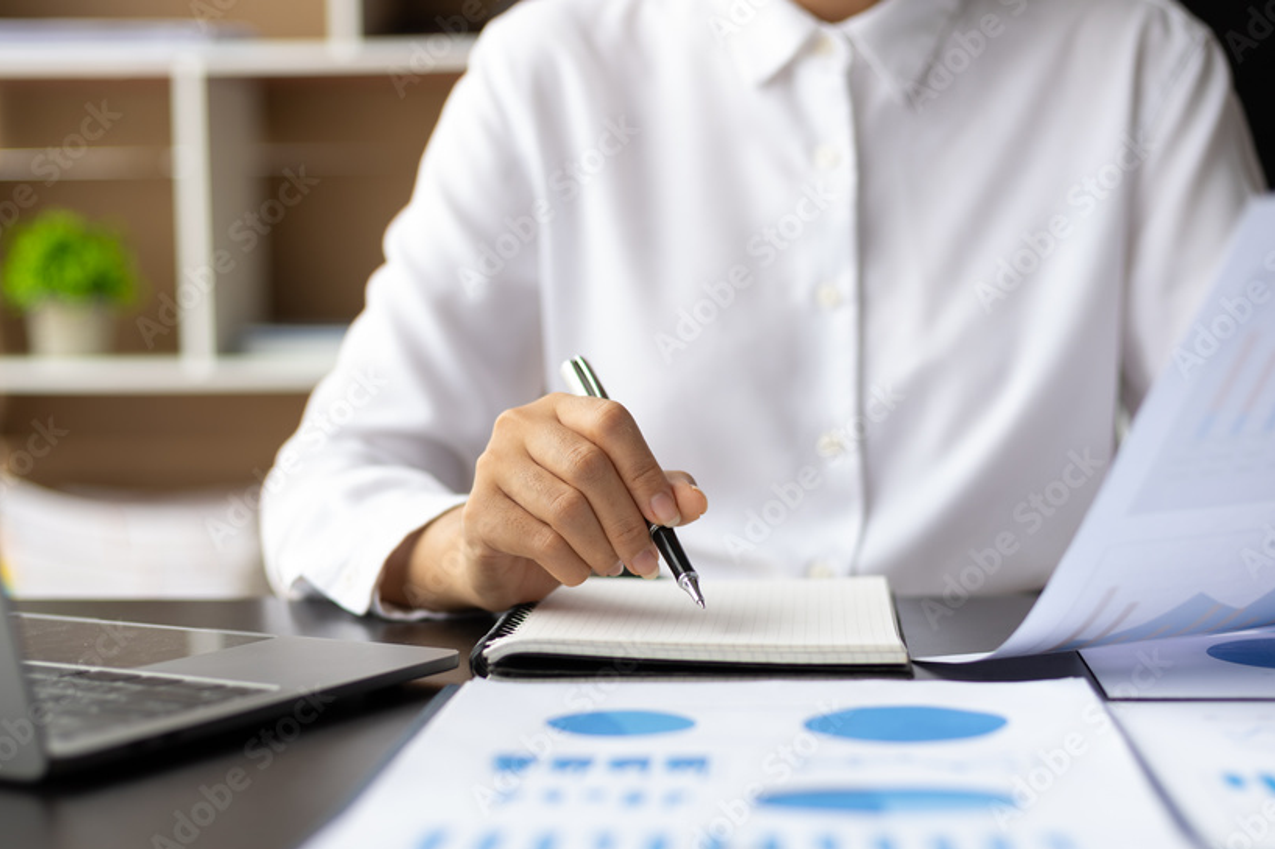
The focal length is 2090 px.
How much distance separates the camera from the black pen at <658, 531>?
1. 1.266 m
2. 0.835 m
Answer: 2. 0.835 m
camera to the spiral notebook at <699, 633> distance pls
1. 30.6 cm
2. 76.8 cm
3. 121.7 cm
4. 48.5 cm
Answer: 2. 76.8 cm
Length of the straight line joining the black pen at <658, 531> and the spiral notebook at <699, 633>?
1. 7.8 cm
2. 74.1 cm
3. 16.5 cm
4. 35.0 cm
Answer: 1. 7.8 cm
